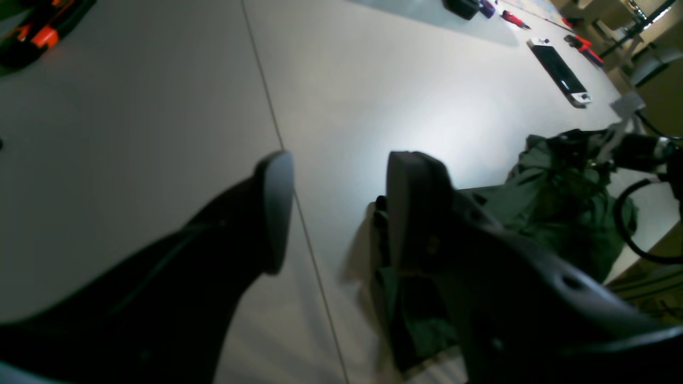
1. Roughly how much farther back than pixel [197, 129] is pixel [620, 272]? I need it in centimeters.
Approximately 22.2 cm
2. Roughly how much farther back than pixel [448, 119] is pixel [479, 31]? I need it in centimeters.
Approximately 21.9 cm
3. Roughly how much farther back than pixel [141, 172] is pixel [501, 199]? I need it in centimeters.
Approximately 18.3 cm
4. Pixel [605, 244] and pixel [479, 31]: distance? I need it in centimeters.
Approximately 52.5 cm
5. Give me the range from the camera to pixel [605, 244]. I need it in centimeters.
Approximately 47.6 cm
